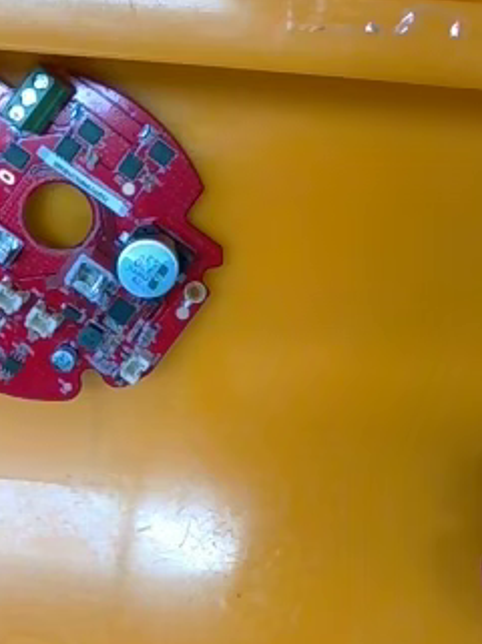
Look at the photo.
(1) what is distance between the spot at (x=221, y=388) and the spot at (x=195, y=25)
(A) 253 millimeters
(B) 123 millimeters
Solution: B
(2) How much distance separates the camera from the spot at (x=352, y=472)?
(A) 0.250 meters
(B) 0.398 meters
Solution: A
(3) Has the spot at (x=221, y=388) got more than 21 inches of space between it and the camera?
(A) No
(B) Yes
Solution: A
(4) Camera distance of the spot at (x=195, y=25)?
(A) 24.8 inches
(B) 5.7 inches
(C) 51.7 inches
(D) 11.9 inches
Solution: B
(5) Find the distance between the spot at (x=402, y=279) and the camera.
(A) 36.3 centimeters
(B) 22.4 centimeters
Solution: B
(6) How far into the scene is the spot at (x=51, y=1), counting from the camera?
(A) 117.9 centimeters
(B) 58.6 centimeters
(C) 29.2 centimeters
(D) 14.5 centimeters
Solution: D
